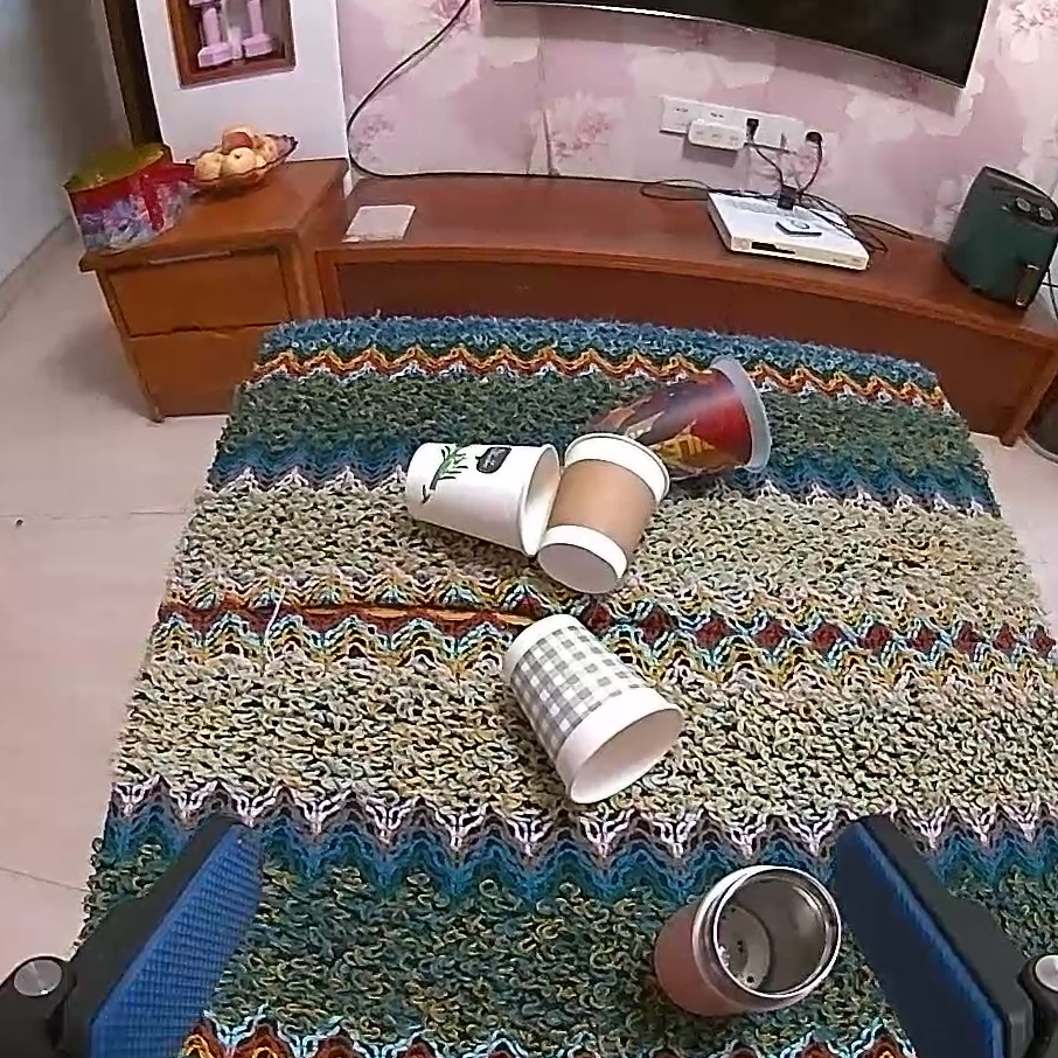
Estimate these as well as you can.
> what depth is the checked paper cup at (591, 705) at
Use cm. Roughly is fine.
It's about 35 centimetres away.
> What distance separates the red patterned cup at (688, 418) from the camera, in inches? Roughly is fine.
Approximately 19 inches.
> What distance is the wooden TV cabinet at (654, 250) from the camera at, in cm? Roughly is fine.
That's 131 centimetres.
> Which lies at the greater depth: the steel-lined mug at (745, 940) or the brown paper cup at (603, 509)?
The brown paper cup, by depth.
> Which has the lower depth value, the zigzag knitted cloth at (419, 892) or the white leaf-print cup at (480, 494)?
The zigzag knitted cloth is in front.
